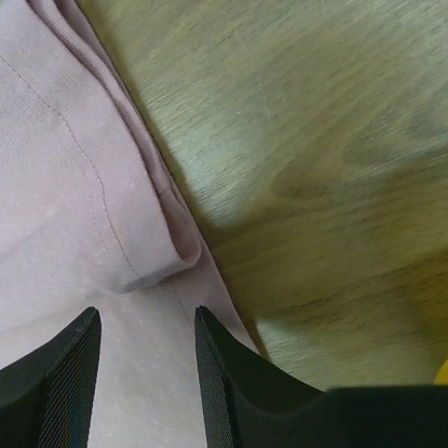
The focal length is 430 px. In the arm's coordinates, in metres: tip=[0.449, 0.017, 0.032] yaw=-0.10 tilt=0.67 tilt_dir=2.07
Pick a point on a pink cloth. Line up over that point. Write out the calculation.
Pink cloth: at (22, 204)
Spot straight below the gripper: (164, 299)
Error right in the picture: about -0.059 m
Error up in the picture: about 0.034 m
Picture right, in the arm's axes = (cos(yaw), sin(yaw)) = (cos(-0.10), sin(-0.10)) = (0.995, -0.100)
Picture up, in the arm's axes = (-sin(yaw), cos(yaw)) = (0.100, 0.995)
Move = error right * picture right + error up * picture up = -0.059 * (0.995, -0.100) + 0.034 * (0.100, 0.995) = (-0.055, 0.040) m
Target = tip + move = (0.449, 0.017) + (-0.055, 0.040) = (0.394, 0.057) m
Distance to move = sqrt((-0.055)^2 + 0.040^2) = 0.068 m
Lined up before the move (within 0.02 m)? 0.068 >= 0.02, so no
